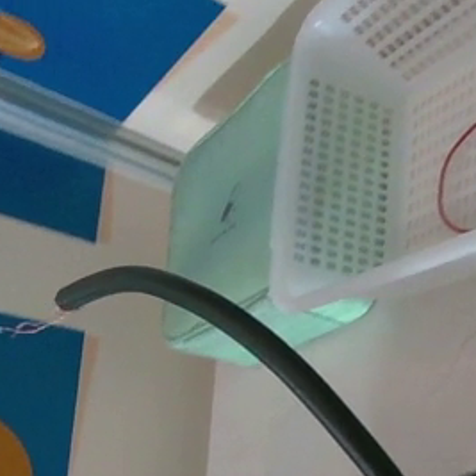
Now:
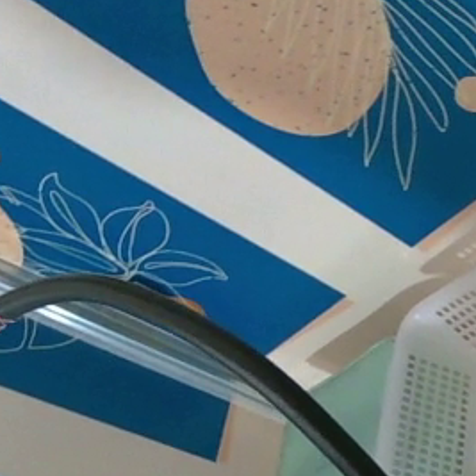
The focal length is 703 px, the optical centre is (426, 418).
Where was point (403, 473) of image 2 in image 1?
[310, 234]
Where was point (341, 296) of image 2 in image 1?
[220, 8]
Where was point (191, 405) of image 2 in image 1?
[63, 175]
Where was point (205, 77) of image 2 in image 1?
out of view
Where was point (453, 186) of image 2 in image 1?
out of view
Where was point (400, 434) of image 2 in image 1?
[303, 184]
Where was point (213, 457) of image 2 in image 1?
[92, 237]
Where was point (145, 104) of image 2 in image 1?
out of view
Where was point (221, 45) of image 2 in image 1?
out of view
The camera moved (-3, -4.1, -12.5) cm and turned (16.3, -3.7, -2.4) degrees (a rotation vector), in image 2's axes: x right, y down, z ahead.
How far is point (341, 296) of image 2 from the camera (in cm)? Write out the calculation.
In image 1: (220, 8)
Lens distortion: too large to triangulate
Estimated depth ~ 86.6 cm
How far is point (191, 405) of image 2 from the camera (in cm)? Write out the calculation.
In image 1: (63, 175)
Lens distortion: too large to triangulate
Estimated depth ~ 99.4 cm
